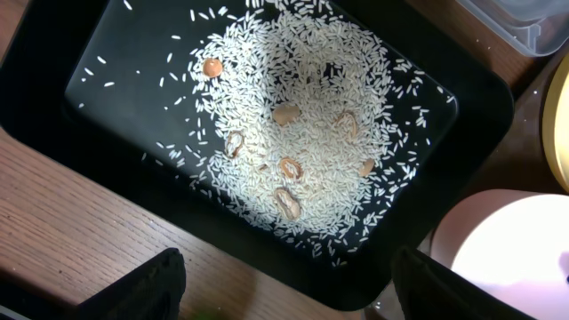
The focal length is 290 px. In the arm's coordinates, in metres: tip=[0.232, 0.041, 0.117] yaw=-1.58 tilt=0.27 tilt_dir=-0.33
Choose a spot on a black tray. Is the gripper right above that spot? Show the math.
Black tray: at (116, 80)
Where the gripper would land: (271, 172)
Offset right in the image ≈ -0.106 m
Offset up in the image ≈ 0.064 m
Image right, in the arm's axes = (cos(yaw), sin(yaw)) = (cos(-1.58), sin(-1.58)) = (-0.009, -1.000)
Image up, in the arm's axes = (-sin(yaw), cos(yaw)) = (1.000, -0.009)
Move = offset right · image right + offset up · image up = -0.106 · (-0.009, -1.000) + 0.064 · (1.000, -0.009) = (0.065, 0.105) m
New position = tip + move = (0.232, 0.041) + (0.065, 0.105) = (0.297, 0.146) m
Distance to move = √(0.065² + 0.105²) = 0.123 m
Lined up (within 0.02 m)? 0.123 ≥ 0.02, so no
